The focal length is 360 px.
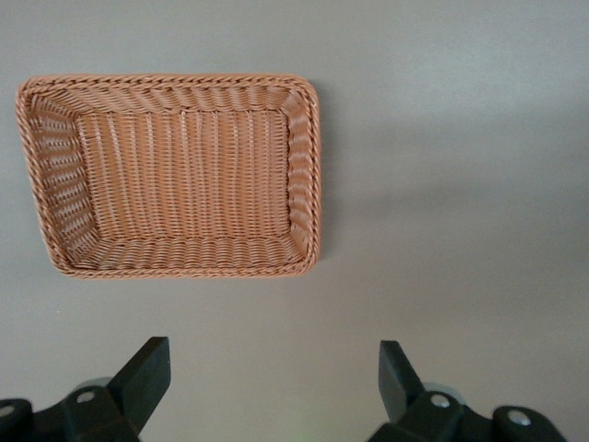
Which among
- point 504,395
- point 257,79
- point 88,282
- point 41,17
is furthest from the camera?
point 504,395

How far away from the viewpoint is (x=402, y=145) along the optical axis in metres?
0.49

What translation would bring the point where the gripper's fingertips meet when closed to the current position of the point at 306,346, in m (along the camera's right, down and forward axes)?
(0.024, 0.132, 0.404)

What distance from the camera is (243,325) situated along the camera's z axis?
55.5 cm

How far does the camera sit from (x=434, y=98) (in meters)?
0.47

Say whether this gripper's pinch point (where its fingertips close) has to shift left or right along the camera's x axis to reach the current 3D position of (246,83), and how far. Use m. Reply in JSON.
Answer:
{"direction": "left", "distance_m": 0.047}

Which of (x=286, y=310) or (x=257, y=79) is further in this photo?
(x=286, y=310)

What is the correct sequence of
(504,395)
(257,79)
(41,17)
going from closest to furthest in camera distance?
1. (257,79)
2. (41,17)
3. (504,395)

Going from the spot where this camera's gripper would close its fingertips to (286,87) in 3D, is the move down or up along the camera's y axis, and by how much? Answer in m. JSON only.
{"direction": "up", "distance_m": 0.218}

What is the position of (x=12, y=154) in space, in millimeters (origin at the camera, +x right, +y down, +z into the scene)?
(-382, -95, 473)

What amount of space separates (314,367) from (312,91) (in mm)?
422

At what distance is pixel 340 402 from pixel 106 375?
38.8cm

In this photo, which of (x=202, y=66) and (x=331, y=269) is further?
(x=331, y=269)

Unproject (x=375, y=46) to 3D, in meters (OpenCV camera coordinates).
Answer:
(0.099, -0.228, 0.453)

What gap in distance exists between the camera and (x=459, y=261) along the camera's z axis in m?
0.54

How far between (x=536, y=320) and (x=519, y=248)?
134 millimetres

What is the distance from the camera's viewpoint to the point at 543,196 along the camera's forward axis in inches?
20.26

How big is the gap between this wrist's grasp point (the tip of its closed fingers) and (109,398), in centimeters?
7.4

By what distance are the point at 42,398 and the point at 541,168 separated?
849 mm

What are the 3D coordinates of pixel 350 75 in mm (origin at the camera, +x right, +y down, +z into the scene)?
(68, -193, 461)

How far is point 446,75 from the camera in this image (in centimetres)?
46.5

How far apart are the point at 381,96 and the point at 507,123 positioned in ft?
0.59

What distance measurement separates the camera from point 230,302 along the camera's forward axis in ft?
1.78

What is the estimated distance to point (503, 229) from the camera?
1.727ft

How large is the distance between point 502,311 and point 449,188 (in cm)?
22.7

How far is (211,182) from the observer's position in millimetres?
487

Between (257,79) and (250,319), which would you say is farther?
(250,319)
